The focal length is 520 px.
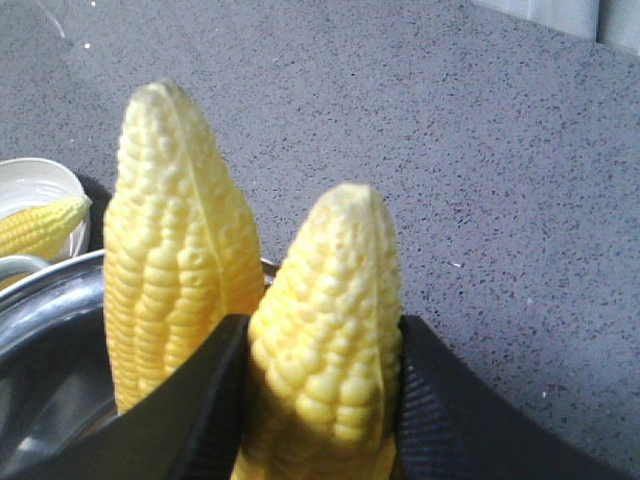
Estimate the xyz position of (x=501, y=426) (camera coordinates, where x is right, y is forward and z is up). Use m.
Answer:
(0.026, 0.076, -0.027)

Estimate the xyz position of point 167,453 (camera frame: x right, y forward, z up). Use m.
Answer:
(-0.019, 0.066, -0.027)

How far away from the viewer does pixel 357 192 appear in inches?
3.57

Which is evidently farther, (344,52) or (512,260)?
(344,52)

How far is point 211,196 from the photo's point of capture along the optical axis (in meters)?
0.122

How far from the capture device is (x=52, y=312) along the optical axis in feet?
0.684

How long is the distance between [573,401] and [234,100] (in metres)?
0.342

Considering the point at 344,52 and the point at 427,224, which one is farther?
the point at 344,52

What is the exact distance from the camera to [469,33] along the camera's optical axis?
415mm

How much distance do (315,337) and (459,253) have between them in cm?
24.1

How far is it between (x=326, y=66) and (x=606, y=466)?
1.367 ft

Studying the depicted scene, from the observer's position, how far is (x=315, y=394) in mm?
97

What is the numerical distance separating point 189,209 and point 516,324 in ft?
0.736

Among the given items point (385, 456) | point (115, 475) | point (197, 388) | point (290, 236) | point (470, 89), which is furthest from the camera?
point (470, 89)

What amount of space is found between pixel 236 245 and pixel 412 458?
63mm

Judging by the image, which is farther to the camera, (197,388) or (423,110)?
(423,110)

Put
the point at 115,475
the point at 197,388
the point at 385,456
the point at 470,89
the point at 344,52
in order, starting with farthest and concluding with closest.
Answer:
the point at 344,52 > the point at 470,89 > the point at 385,456 > the point at 197,388 > the point at 115,475

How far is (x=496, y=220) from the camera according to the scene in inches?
12.72

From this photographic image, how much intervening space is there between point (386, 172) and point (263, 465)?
0.918 feet

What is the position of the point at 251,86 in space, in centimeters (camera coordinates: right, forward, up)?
(-6.1, 45.5, 13.6)

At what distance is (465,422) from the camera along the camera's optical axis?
0.076m

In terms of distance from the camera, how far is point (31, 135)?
501 mm

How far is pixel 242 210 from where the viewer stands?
0.430ft
